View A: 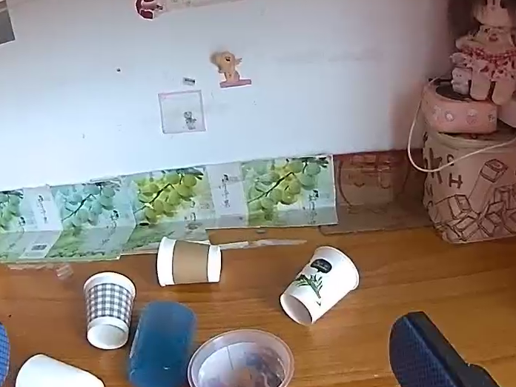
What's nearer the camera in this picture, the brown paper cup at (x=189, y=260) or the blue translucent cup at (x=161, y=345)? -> the blue translucent cup
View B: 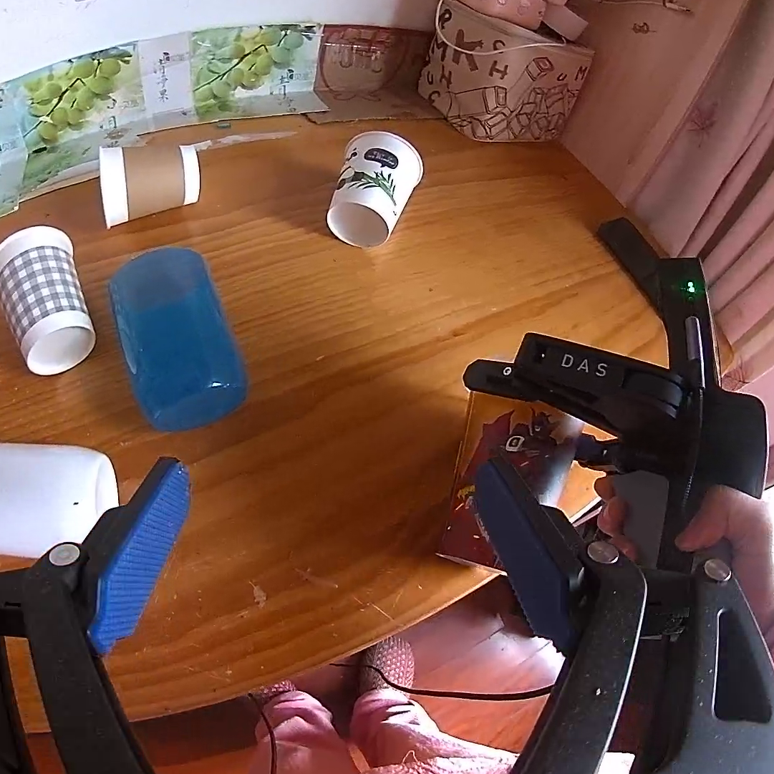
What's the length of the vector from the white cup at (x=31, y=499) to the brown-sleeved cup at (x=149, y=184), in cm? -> 25.0 centimetres
